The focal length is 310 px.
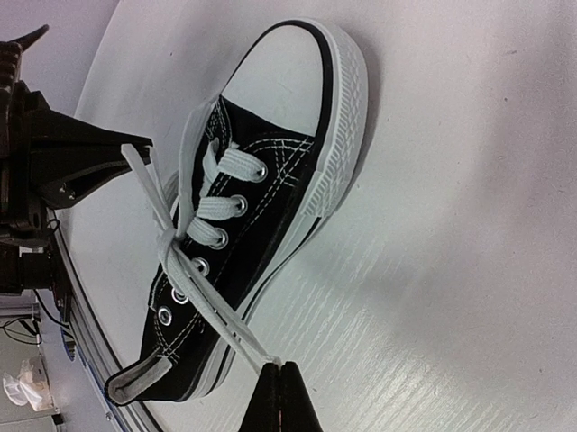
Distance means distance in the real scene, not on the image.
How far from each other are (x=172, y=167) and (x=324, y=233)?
0.477ft

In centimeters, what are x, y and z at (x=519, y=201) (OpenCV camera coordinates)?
(9.4, -0.6, 9.8)

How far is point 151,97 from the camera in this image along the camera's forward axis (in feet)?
0.900

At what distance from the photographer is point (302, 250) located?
0.159m

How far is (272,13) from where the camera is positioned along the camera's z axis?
7.23 inches

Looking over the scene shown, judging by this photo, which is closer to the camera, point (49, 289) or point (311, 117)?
point (311, 117)

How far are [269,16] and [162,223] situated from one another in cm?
15.7

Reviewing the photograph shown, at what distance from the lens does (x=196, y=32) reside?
23.7cm

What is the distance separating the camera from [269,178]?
0.421ft

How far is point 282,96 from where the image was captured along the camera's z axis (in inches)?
4.66

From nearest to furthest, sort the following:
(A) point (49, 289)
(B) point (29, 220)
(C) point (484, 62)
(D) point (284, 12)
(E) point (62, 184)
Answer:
1. (C) point (484, 62)
2. (B) point (29, 220)
3. (E) point (62, 184)
4. (D) point (284, 12)
5. (A) point (49, 289)

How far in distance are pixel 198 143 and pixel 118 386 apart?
0.517ft

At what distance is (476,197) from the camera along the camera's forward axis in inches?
4.31

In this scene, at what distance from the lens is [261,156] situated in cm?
12.4

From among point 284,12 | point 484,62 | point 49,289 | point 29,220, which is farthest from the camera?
point 49,289

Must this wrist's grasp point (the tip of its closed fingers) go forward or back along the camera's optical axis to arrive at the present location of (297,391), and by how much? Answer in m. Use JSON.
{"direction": "back", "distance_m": 0.020}

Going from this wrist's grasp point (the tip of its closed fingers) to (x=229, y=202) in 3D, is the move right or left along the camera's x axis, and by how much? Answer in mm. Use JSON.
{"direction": "left", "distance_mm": 24}

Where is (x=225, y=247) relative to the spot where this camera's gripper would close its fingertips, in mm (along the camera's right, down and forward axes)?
(-27, -38, 40)

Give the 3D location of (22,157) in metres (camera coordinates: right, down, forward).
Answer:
(-0.145, -0.033, 0.130)

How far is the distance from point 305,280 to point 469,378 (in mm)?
94

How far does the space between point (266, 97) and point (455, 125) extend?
0.082 metres

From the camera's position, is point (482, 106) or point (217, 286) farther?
point (217, 286)

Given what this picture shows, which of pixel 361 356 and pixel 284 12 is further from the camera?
pixel 284 12

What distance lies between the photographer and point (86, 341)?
34.0cm

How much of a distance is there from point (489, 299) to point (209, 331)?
0.126 meters

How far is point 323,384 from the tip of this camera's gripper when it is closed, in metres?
0.067

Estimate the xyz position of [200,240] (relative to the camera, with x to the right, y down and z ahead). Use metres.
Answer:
(-0.034, 0.010, 0.128)
